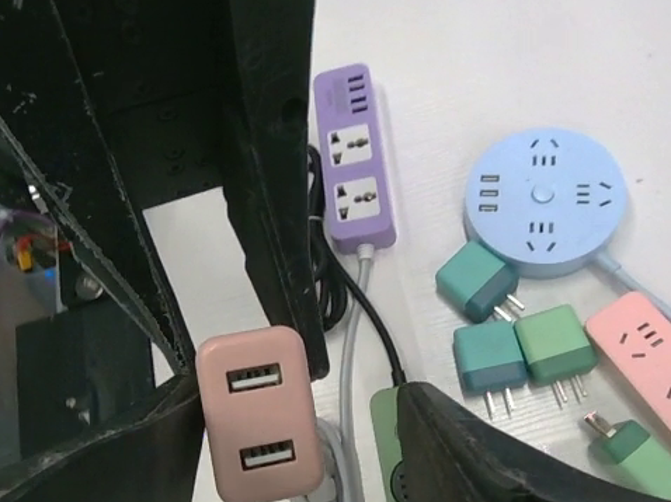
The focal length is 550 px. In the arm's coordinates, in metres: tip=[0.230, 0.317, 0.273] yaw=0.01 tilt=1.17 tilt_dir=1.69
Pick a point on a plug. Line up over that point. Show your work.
Plug: pixel (253, 370)
Spot straight below the gripper: (301, 385)
Error right in the image ~ -0.005 m
Error up in the image ~ 0.000 m
Image right, in the arm's axes = (cos(yaw), sin(yaw)) = (cos(0.01), sin(0.01)) = (1.000, 0.010)
Image up, in the arm's axes = (-sin(yaw), cos(yaw)) = (-0.010, 1.000)
Move = error right * image right + error up * image up = -0.005 * (1.000, 0.010) + 0.000 * (-0.010, 1.000) = (-0.005, 0.000) m
Goal = tip + move = (0.230, 0.317) + (-0.005, 0.000) = (0.225, 0.317) m
Length of the move = sqrt((-0.005)**2 + 0.000**2) = 0.005 m
Lined up before moving (within 0.02 m)? 0.005 < 0.02, so yes
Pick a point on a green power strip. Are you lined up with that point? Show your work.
Green power strip: pixel (385, 412)
Spot straight below the gripper: (301, 385)
Error right in the image ~ -0.005 m (measured in the arm's xy plane; from this camera angle, the point appears right of the landing spot)
Error up in the image ~ 0.019 m (measured in the arm's xy plane; from this camera angle, the point appears below the landing spot)
Image right, in the arm's axes = (cos(yaw), sin(yaw)) = (cos(0.01), sin(0.01)) = (1.000, 0.010)
Image up, in the arm's axes = (-sin(yaw), cos(yaw)) = (-0.010, 1.000)
Move = error right * image right + error up * image up = -0.005 * (1.000, 0.010) + 0.019 * (-0.010, 1.000) = (-0.005, 0.019) m
Goal = tip + move = (0.230, 0.317) + (-0.005, 0.019) = (0.225, 0.336) m
Length of the move = sqrt((-0.005)**2 + 0.019**2) = 0.01965 m
Lined up (within 0.02 m)? 0.01965 < 0.02, so yes
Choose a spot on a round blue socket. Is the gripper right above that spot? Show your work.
Round blue socket: pixel (546, 191)
Spot straight below the gripper: (301, 385)
Error right in the image ~ 0.115 m
Error up in the image ~ 0.172 m
Image right, in the arm's axes = (cos(yaw), sin(yaw)) = (cos(0.01), sin(0.01)) = (1.000, 0.010)
Image up, in the arm's axes = (-sin(yaw), cos(yaw)) = (-0.010, 1.000)
Move = error right * image right + error up * image up = 0.115 * (1.000, 0.010) + 0.172 * (-0.010, 1.000) = (0.113, 0.173) m
Goal = tip + move = (0.230, 0.317) + (0.113, 0.173) = (0.343, 0.490) m
Length of the move = sqrt(0.113**2 + 0.173**2) = 0.207 m
Lined up (within 0.02 m)? 0.207 >= 0.02, so no
